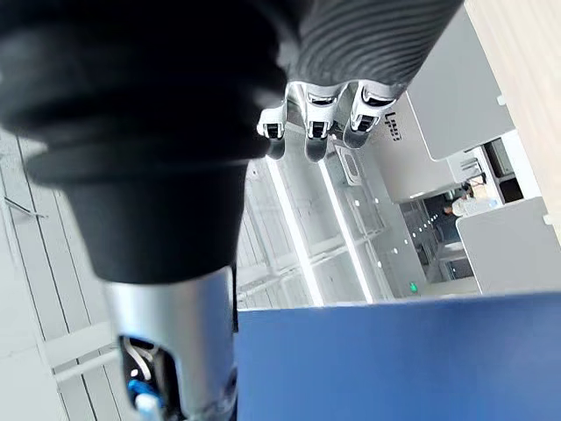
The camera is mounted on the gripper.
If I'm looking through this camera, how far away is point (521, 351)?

9.9 cm

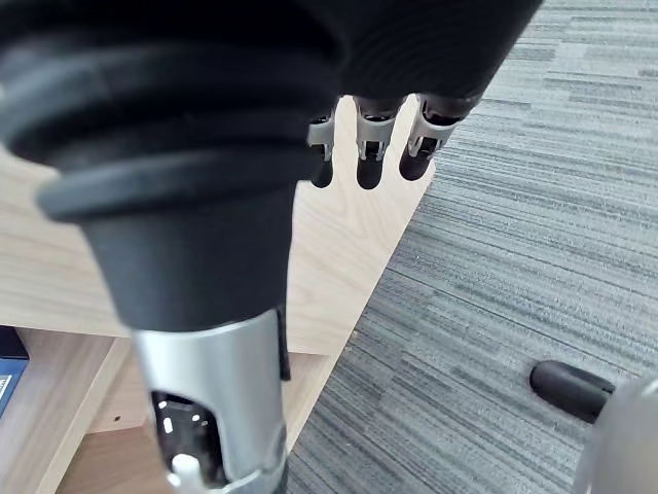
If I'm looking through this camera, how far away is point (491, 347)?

52.9 cm

